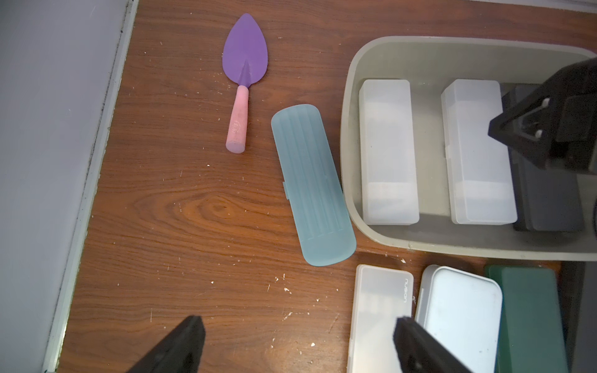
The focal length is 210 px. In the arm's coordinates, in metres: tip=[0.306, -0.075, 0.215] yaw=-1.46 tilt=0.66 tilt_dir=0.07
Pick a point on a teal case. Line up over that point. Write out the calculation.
Teal case: pixel (312, 184)
Where the gripper would land: (294, 265)
Gap right in the picture ≈ 0.026 m
Gap up in the picture ≈ 0.104 m
Picture right, in the arm's axes = (cos(yaw), sin(yaw)) = (cos(-1.46), sin(-1.46)) = (0.111, -0.994)
Picture up, in the arm's axes = (-sin(yaw), cos(yaw)) = (0.994, 0.111)
Move = gap right * picture right + gap up * picture up = 0.026 * (0.111, -0.994) + 0.104 * (0.994, 0.111) = (0.106, -0.014) m
Target = tip + move = (0.306, -0.075) + (0.106, -0.014) = (0.412, -0.089) m
Distance to move = sqrt(0.106^2 + (-0.014)^2) = 0.107 m
Lined up already (within 0.02 m)? 0.107 >= 0.02, so no
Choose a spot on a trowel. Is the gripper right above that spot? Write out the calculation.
Trowel: pixel (245, 64)
Where the gripper would land: (294, 265)
Gap right in the picture ≈ -0.080 m
Gap up in the picture ≈ 0.298 m
Picture right, in the arm's axes = (cos(yaw), sin(yaw)) = (cos(-1.46), sin(-1.46)) = (0.111, -0.994)
Picture up, in the arm's axes = (-sin(yaw), cos(yaw)) = (0.994, 0.111)
Move = gap right * picture right + gap up * picture up = -0.080 * (0.111, -0.994) + 0.298 * (0.994, 0.111) = (0.287, 0.113) m
Target = tip + move = (0.306, -0.075) + (0.287, 0.113) = (0.593, 0.038) m
Distance to move = sqrt(0.287^2 + 0.113^2) = 0.308 m
Lined up (within 0.02 m)? 0.308 >= 0.02, so no
